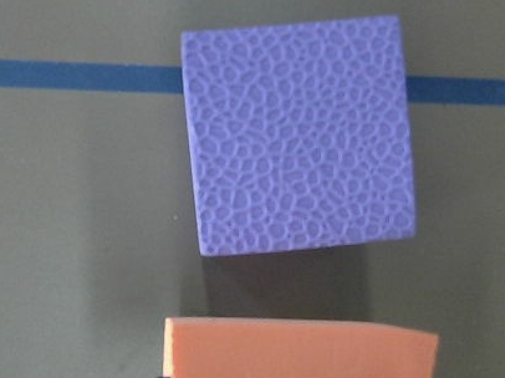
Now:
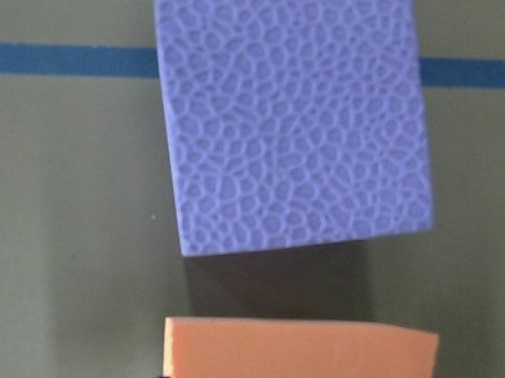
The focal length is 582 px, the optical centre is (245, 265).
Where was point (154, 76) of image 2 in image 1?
[179, 95]
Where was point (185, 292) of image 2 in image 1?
[203, 286]
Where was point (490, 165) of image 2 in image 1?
[480, 175]
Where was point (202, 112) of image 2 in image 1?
[219, 134]
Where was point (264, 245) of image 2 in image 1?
[269, 248]
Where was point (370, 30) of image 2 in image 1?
[364, 65]
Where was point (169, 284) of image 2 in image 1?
[189, 277]
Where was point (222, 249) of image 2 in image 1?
[234, 250]
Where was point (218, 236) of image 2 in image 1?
[231, 240]
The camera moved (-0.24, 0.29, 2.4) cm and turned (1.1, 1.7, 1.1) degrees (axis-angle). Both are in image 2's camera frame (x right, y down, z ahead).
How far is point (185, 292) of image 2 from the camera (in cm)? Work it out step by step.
Same point in image 1: (203, 286)
Lens distortion: small
Without the rotation = (203, 286) rotated by (-1.1, -1.7, -1.1) degrees = (186, 298)
Parallax in y = 298 − 292 = 6 px, too small to triangulate
Depth ≈ 19.3 cm
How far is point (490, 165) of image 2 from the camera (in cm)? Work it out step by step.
Same point in image 1: (480, 175)
Lens distortion: small
Without the rotation = (480, 175) rotated by (-1.1, -1.7, -1.1) degrees = (458, 183)
Parallax in x = 458 − 490 = -32 px
Pixels from centre = 458 − 245 = 213 px
Depth = (focal length × move right − pixels from centre × move ahead) / parallax = (582 × (-0.24) − 213 × 2.4) / (-32) = (-139.68 − 511.2) / (-32) = -650.88 / (-32) = 20.3 cm
